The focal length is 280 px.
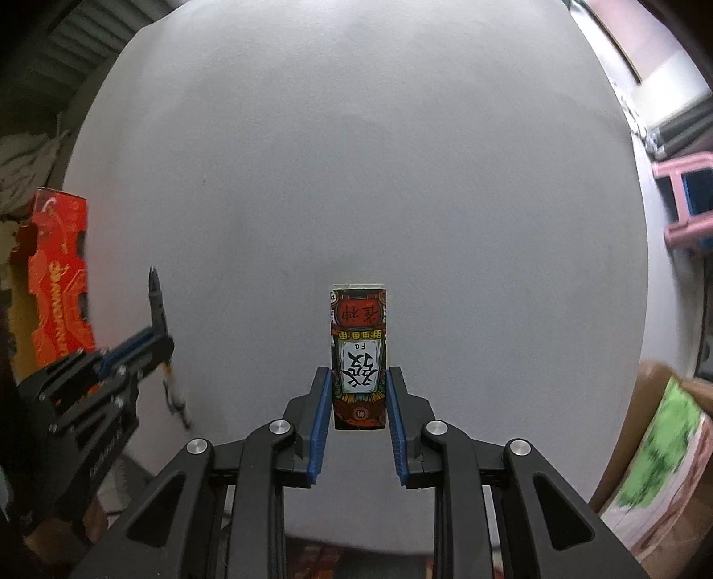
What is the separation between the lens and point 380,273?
0.516ft

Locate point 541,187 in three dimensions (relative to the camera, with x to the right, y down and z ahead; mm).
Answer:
(123, -78, 145)

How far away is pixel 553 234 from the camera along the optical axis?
0.480ft

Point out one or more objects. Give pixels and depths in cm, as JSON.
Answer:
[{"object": "small printed box", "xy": [358, 351], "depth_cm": 11.1}]

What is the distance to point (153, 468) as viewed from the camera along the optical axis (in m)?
0.19

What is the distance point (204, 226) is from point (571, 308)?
0.26 metres

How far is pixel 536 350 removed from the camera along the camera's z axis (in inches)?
5.99

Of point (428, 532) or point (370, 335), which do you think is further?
point (428, 532)

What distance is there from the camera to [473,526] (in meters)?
0.04

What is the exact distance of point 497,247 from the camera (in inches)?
5.93

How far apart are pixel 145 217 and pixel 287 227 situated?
5.43 inches

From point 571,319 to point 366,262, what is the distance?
0.15 m

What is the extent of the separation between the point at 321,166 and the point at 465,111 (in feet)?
0.35

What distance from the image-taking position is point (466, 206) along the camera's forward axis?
151 millimetres

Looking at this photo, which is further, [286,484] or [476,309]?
[476,309]

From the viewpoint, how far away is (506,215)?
0.15 m

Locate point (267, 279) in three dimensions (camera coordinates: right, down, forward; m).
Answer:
(-0.056, -0.014, 0.163)

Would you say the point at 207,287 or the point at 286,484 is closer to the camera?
the point at 286,484
